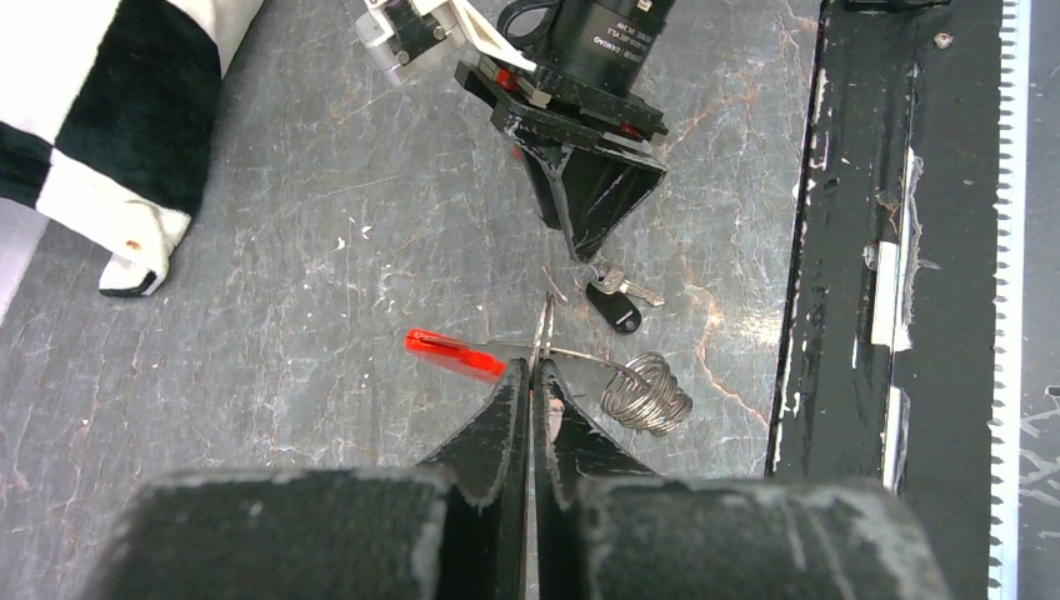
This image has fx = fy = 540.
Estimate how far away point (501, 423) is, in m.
0.098
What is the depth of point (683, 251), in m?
0.383
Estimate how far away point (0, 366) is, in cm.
50.7
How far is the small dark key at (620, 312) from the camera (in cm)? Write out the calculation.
True span ≈ 3.9 cm
Edge pixels: (599, 289), (636, 330)
Span in the image = √((636 − 599)² + (330 − 289)²) = 55 px
Distance = focal length × true span ÷ span in the image = 540 × 3.9 ÷ 55 = 38.3 cm
